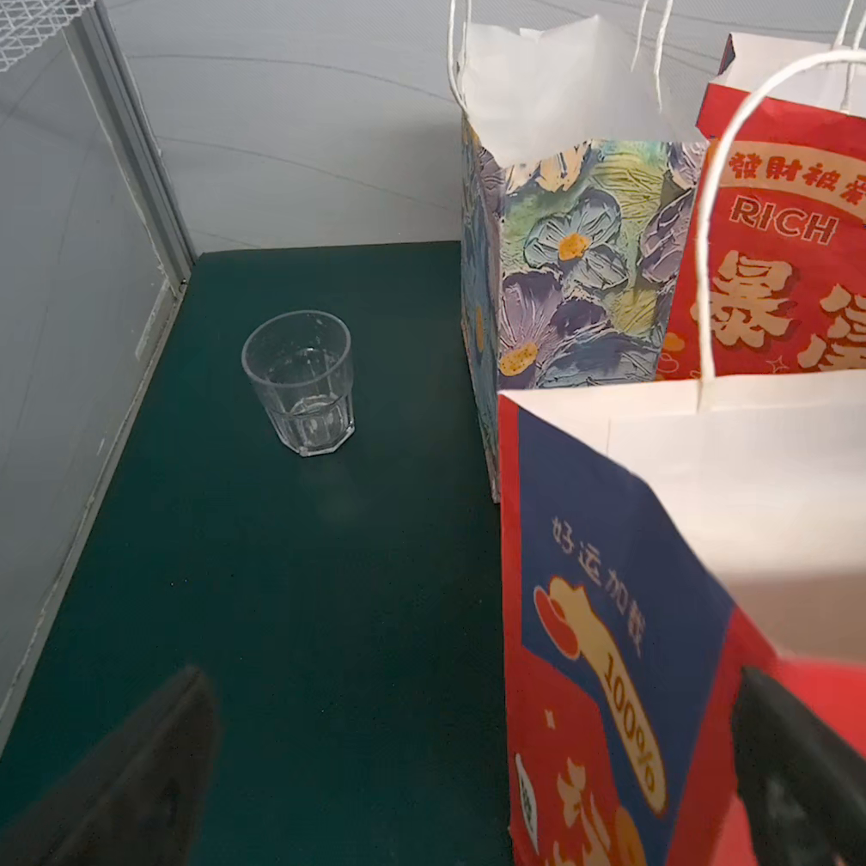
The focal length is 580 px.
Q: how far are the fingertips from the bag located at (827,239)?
35 cm
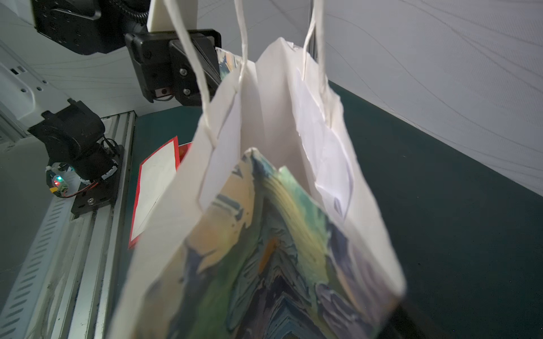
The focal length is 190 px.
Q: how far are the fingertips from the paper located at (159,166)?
39 cm
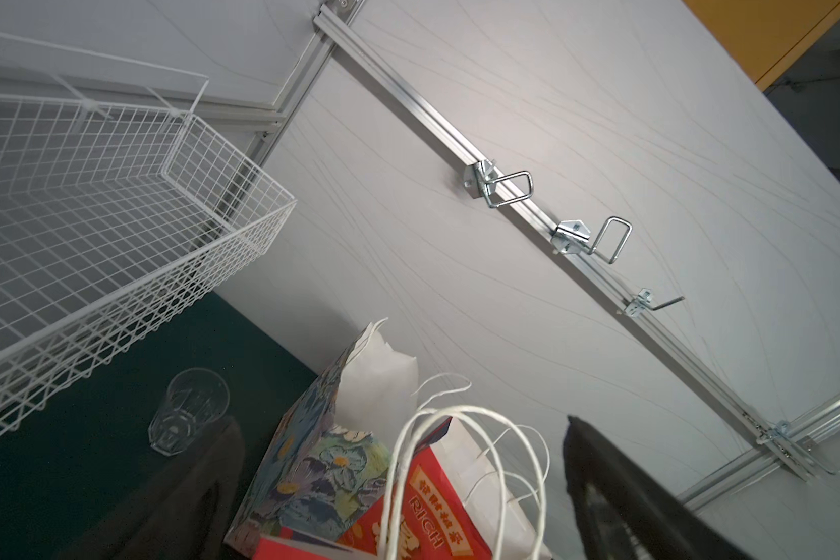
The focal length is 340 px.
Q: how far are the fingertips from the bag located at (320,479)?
38 cm
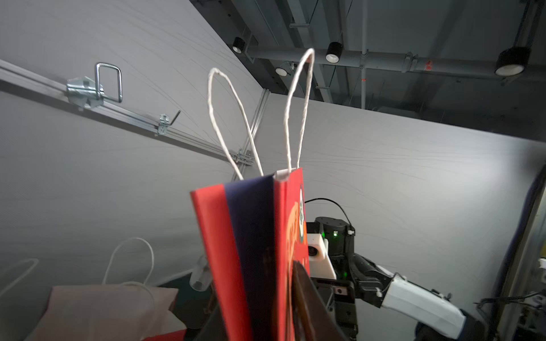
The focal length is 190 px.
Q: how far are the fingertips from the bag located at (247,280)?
3 cm
